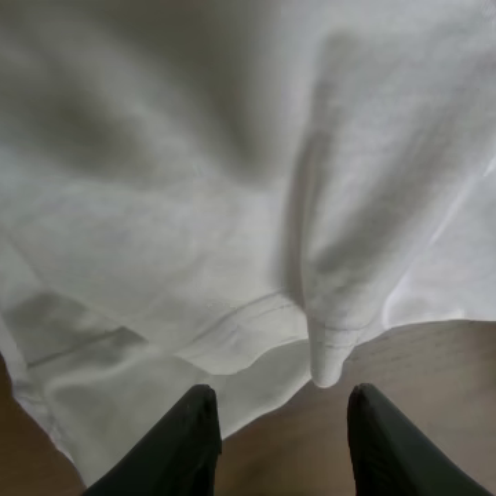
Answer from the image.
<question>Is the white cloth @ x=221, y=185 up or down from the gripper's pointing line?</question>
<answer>Up.</answer>
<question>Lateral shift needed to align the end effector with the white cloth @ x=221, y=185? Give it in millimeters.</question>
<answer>20 millimeters to the left.</answer>
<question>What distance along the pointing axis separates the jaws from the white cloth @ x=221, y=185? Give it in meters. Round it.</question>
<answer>Approximately 0.07 meters.</answer>
